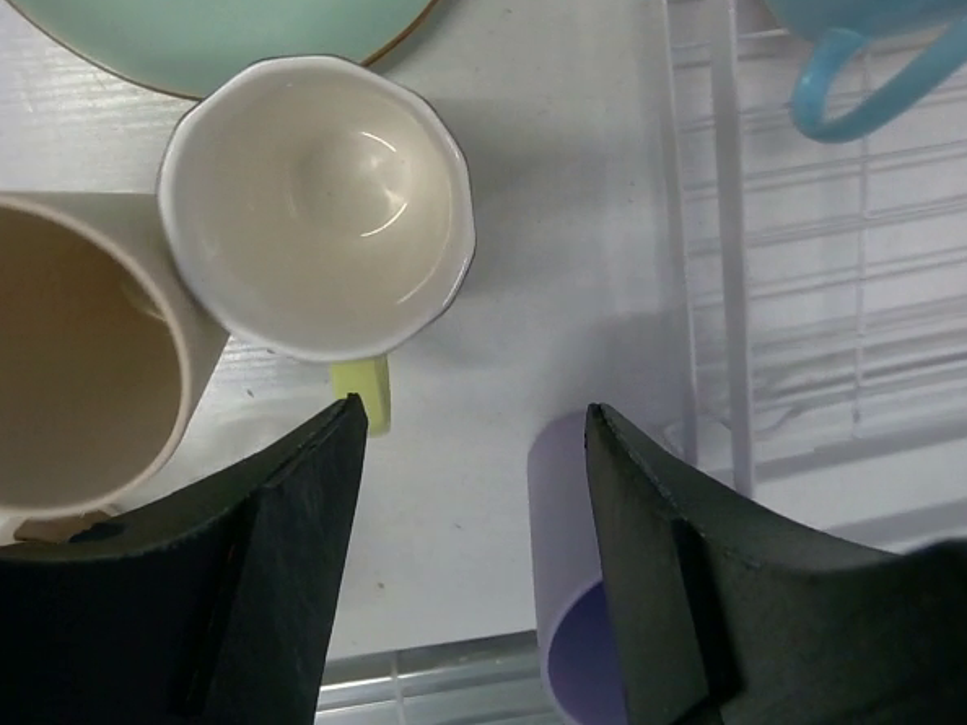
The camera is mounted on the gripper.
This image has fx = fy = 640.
cream mug position in the image: (62, 365)
the lavender cup near (560, 562) lateral offset from jaws (millimetres): right 28
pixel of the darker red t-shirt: not visible
